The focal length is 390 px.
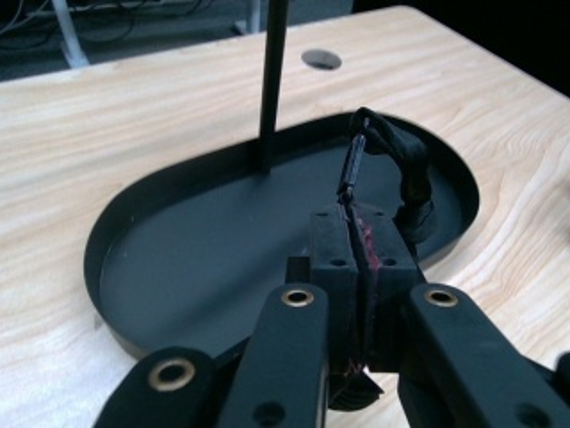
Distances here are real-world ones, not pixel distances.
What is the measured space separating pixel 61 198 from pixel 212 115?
0.151 metres

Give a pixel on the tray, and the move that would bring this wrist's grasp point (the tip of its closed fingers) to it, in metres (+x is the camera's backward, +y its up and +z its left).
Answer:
[200, 259], offset (-0.155, -0.023, 0.074)

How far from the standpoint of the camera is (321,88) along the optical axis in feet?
1.394

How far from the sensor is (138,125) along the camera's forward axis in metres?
0.352

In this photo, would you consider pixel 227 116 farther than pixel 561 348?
Yes

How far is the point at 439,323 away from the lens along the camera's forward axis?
6.3 cm

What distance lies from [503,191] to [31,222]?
0.386 m

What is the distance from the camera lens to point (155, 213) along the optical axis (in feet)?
0.947

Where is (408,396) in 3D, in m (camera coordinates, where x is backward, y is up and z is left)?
(-0.073, -0.035, -0.024)

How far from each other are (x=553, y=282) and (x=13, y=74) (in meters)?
1.686

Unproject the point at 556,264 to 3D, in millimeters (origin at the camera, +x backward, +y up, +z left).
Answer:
(-299, -41, -221)

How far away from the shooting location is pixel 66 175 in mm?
306

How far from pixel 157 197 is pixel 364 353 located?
23.8cm

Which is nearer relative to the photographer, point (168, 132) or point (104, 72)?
point (168, 132)

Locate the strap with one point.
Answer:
(412,173)

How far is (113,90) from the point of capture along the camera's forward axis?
0.382 metres

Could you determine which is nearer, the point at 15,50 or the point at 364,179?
the point at 364,179

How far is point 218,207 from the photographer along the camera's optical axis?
297mm

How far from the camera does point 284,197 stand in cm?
31.1
